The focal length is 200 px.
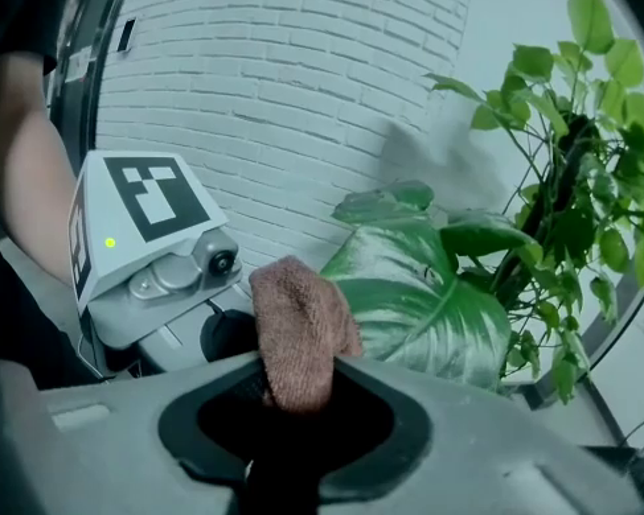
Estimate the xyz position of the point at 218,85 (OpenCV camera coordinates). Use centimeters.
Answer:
(-31.0, -54.1, 45.1)

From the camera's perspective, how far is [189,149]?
546 millimetres

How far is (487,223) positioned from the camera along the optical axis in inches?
7.81

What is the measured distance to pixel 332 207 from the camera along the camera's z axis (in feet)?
2.089

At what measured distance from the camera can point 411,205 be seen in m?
0.374

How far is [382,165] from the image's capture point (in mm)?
568

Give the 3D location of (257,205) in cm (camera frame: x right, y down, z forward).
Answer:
(-21.7, -17.7, 63.8)

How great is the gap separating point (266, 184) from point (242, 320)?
1.868 ft

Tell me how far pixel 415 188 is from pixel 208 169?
2.074 ft

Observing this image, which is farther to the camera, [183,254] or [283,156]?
[283,156]

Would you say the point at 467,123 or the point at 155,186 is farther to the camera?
the point at 467,123

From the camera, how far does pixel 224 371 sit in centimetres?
7.4

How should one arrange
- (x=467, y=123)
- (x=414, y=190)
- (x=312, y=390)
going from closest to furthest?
1. (x=312, y=390)
2. (x=414, y=190)
3. (x=467, y=123)

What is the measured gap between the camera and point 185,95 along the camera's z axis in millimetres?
457

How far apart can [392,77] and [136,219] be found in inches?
27.07

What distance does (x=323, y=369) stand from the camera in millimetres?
82

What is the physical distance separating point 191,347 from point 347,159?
606 millimetres

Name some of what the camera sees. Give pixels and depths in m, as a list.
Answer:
- cloth [296,329]: 0.088 m
